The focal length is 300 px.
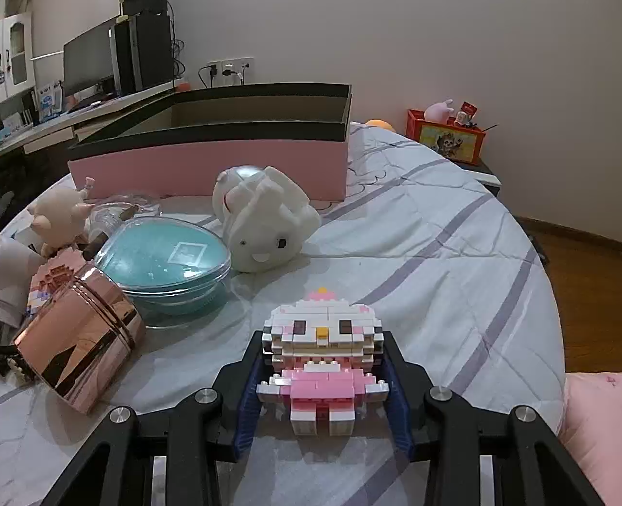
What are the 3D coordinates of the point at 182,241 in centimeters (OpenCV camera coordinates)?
(-6.4, -0.6, 13.8)

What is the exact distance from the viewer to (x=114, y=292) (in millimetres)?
106

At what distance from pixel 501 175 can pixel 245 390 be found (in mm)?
1709

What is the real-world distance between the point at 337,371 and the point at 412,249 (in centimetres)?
10.5

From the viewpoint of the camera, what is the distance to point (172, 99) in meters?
0.388

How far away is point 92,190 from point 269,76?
4.118ft

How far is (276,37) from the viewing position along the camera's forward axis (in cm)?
110.4

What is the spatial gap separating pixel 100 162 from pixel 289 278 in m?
0.222

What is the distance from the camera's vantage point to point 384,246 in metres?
0.174

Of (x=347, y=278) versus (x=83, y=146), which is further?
(x=83, y=146)

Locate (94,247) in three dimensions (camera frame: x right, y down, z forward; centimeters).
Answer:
(-12.6, -0.5, 14.0)

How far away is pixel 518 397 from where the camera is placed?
93 mm

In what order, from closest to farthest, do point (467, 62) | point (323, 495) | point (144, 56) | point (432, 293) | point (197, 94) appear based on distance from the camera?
1. point (323, 495)
2. point (432, 293)
3. point (197, 94)
4. point (144, 56)
5. point (467, 62)

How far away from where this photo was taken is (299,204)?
0.156m

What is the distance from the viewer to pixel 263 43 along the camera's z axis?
112.7cm

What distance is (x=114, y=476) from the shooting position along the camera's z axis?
4.0 cm

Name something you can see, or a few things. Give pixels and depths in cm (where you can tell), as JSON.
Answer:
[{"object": "shiny copper-coloured jar", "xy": [80, 343], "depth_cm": 8.9}, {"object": "long pink box", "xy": [209, 162], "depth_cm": 21.4}, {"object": "clear shell", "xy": [166, 262]}, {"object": "bed", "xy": [448, 243], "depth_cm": 17.7}, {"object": "white bottle", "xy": [2, 272]}, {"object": "pale doll", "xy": [62, 219]}]

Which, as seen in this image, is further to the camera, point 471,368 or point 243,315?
point 243,315
